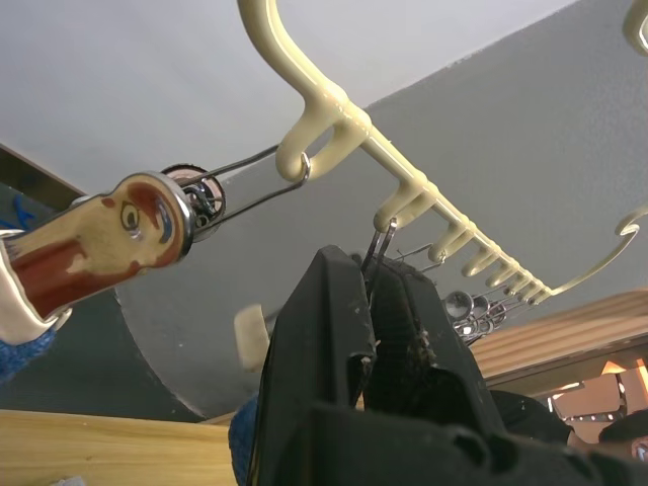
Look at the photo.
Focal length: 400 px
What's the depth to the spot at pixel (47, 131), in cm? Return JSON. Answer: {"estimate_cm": 83.3}
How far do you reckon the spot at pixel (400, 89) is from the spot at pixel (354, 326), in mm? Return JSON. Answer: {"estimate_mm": 992}
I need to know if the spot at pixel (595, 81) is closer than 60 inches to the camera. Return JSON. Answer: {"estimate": true}
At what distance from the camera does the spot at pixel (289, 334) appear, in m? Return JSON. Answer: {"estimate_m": 0.068}
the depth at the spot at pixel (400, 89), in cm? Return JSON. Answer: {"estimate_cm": 96.3}
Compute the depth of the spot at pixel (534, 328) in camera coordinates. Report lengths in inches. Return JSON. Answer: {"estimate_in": 19.6}
